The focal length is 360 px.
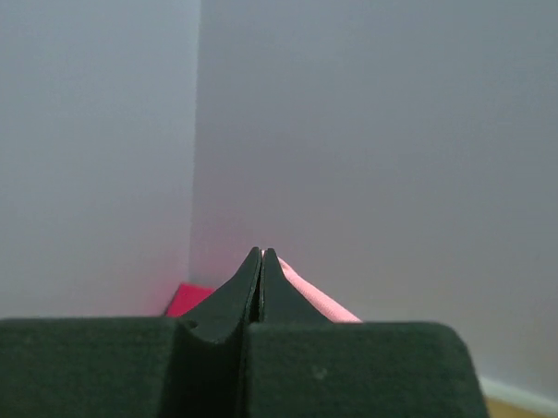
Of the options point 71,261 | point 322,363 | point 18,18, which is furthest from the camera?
point 71,261

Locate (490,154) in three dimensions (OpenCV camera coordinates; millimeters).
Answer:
(339, -87, 577)

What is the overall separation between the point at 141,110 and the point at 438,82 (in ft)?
1.44

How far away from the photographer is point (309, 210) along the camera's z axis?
702 mm

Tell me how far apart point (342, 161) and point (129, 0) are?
395mm

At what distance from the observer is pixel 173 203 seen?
67.0 cm

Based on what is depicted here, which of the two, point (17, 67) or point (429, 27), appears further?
point (429, 27)

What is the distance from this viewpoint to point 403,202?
2.128 ft

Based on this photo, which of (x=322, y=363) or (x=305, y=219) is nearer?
(x=322, y=363)

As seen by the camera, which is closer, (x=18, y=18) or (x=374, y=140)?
(x=18, y=18)

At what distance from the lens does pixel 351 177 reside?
0.65 m

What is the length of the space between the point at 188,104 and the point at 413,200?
431 millimetres

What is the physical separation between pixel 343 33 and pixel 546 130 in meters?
0.34

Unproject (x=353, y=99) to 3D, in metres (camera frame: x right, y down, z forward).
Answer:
(0.121, -0.179, 0.589)

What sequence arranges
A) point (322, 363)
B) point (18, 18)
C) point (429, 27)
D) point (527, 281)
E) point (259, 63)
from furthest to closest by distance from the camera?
point (527, 281), point (259, 63), point (429, 27), point (18, 18), point (322, 363)

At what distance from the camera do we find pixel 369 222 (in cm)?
68.3

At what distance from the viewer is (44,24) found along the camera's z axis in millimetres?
327

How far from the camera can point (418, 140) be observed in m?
0.59

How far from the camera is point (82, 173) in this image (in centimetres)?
42.3

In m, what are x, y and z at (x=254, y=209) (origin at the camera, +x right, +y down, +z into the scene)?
(-0.049, 0.000, 0.731)

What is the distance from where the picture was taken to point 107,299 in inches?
21.19

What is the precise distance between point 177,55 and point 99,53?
0.17 meters

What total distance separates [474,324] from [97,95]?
0.77 metres
